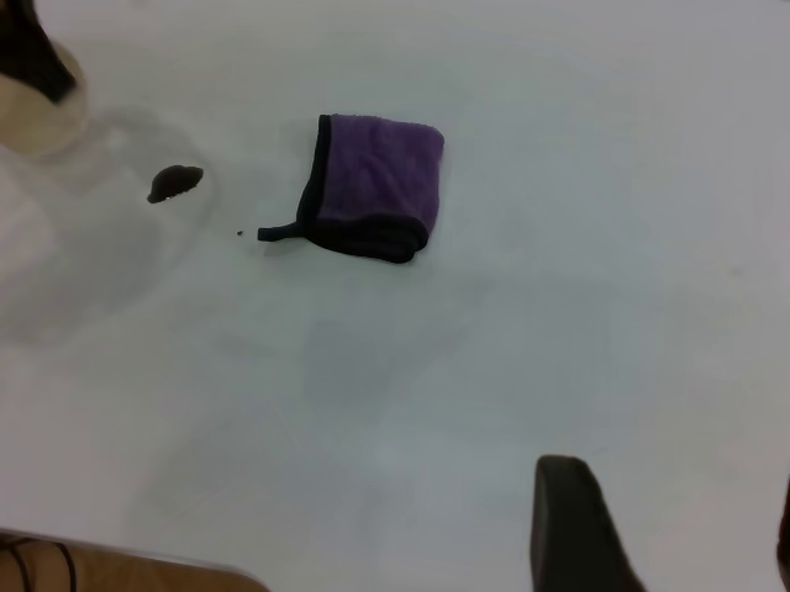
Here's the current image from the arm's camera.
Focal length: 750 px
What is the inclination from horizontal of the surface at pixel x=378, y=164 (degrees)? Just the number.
4
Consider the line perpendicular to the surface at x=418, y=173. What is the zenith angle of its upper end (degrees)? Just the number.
24
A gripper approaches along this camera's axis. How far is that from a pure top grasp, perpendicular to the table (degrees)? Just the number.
31
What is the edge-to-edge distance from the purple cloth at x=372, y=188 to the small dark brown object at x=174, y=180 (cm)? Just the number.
8.0
